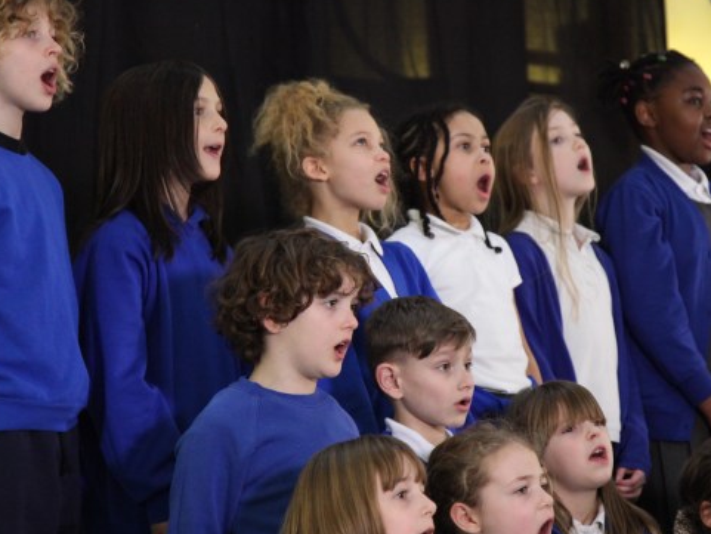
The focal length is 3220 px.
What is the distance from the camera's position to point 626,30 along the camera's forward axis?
10173mm

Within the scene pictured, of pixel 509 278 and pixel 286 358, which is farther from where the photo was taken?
pixel 509 278

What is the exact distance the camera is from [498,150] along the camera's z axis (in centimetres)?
841

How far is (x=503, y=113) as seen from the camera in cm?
945

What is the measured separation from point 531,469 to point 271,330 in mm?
616

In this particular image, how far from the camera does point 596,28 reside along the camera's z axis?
10041 mm

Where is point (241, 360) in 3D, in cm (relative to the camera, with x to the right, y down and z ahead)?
(-23, 19, 666)

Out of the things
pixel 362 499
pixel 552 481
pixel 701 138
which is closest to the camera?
pixel 362 499

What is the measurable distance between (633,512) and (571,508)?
9.0 inches

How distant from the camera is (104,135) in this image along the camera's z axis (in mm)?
6910

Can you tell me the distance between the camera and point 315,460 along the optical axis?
18.4ft

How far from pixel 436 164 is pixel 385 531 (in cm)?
232

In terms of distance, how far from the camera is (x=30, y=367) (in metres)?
5.95

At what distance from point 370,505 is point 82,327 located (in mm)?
1205

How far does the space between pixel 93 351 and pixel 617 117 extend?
3.84 m

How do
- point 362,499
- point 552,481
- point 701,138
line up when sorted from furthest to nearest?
point 701,138 → point 552,481 → point 362,499

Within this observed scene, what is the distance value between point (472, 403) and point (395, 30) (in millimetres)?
1897

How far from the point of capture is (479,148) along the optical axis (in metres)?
7.87

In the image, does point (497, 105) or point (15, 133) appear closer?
point (15, 133)

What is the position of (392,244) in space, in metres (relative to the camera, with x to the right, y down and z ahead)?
(0.08, -0.05, 7.38)

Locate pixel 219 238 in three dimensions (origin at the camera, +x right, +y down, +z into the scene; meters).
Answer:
(-0.29, -0.06, 6.97)

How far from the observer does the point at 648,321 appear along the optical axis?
26.9 ft

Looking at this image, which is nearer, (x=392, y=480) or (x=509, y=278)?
(x=392, y=480)
